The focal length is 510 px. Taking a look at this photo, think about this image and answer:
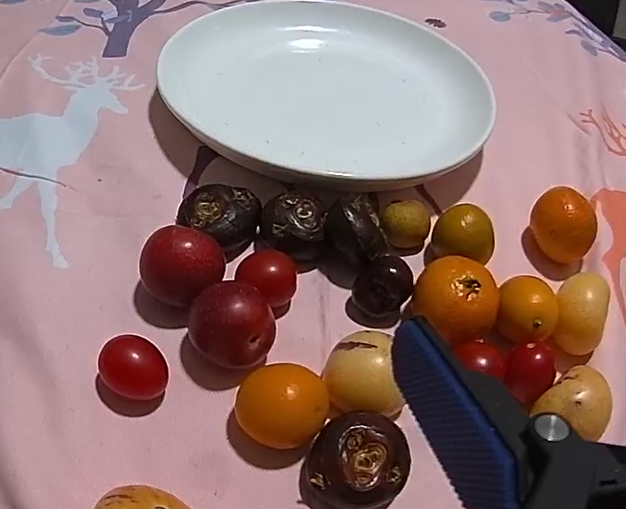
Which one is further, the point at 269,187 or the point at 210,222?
the point at 269,187

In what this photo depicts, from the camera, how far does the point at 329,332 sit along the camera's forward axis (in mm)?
252

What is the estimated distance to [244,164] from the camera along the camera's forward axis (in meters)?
0.297

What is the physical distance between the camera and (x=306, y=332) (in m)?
0.251

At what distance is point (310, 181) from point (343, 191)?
21 millimetres

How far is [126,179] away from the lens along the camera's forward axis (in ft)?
0.995

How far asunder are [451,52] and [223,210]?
0.267 metres

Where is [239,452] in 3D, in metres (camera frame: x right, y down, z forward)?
(-0.027, 0.085, 0.204)

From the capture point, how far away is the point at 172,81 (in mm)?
337

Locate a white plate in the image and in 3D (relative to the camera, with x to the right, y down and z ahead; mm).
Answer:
[325,92], at (13, -126, 387)

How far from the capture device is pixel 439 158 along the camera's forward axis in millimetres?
336

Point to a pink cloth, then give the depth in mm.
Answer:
(43, 232), 262 mm

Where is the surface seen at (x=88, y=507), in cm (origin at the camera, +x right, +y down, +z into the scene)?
(-8.2, 10.6, 17.1)

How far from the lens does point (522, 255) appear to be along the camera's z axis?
0.992 feet

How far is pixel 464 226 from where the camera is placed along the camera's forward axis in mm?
270

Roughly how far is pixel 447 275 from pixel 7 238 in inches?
9.43

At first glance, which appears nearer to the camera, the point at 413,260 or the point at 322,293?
the point at 322,293

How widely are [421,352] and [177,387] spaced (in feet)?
0.480

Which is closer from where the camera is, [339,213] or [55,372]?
[55,372]
